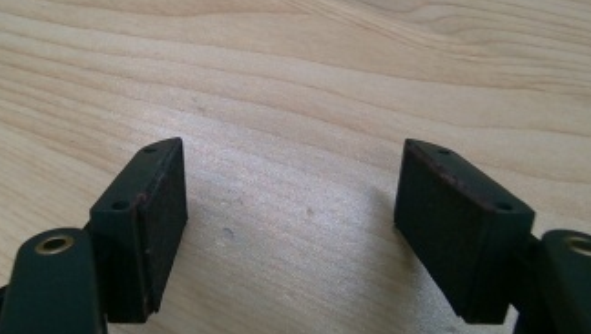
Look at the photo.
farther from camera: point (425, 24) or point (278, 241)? Ranking point (425, 24) and point (278, 241) by depth, the farther comes out as point (425, 24).
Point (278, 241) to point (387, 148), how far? The Euclidean distance from point (278, 241) to point (387, 148) measures 4.7 centimetres.
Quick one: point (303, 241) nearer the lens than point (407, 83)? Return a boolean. True
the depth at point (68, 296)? The camera sees point (68, 296) at a depth of 4.9 centimetres.
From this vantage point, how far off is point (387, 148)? Point (387, 148) sits 12.9 centimetres from the camera.
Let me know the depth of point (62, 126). From the viewpoint of this photo, point (62, 126) is 12.2 centimetres away.
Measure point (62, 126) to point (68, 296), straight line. The distance from point (62, 126) to point (68, 296) is 9.1 centimetres.
